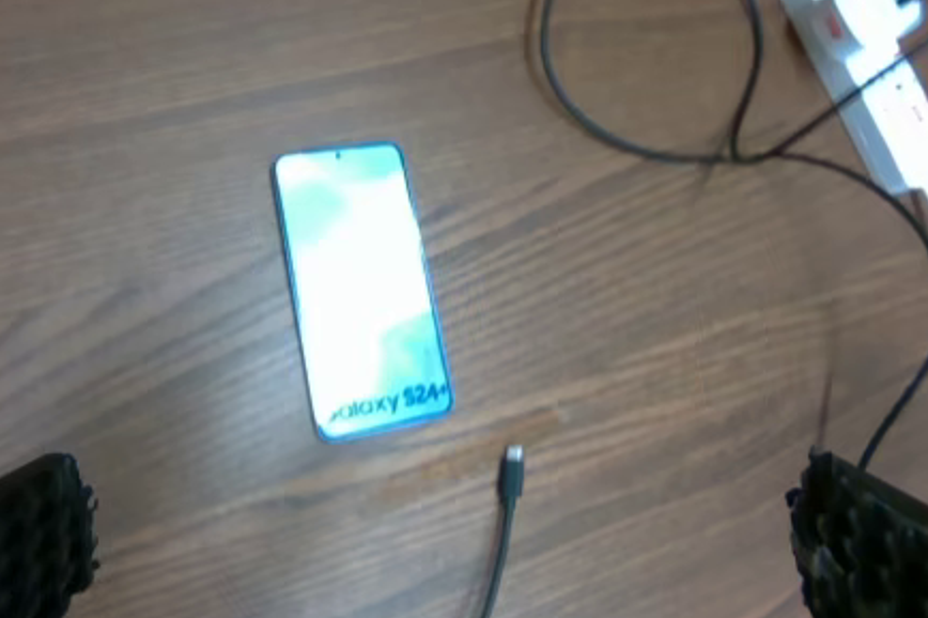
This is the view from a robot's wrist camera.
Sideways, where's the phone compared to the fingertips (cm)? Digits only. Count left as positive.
+2.8

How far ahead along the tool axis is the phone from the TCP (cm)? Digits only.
24.6

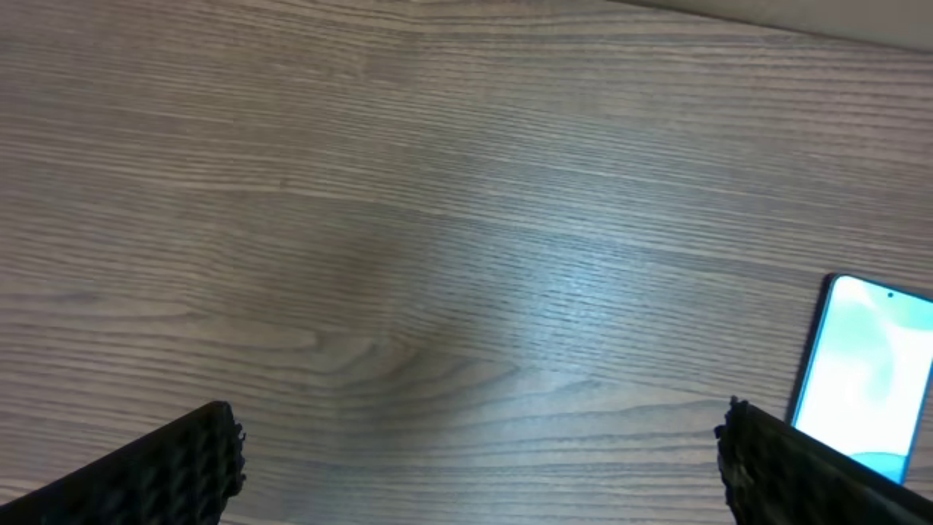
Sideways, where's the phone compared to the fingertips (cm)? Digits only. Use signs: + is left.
-25.5

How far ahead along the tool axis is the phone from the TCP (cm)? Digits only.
16.7

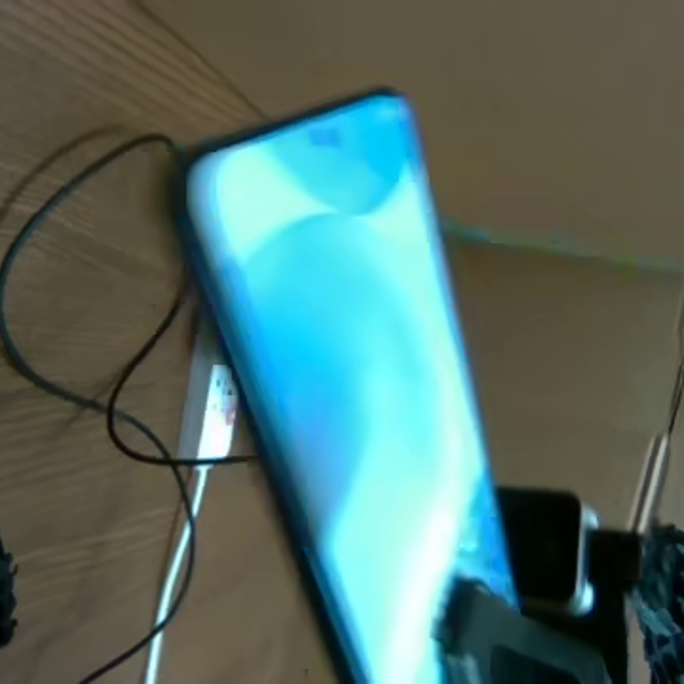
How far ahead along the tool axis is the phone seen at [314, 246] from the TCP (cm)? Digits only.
3.2

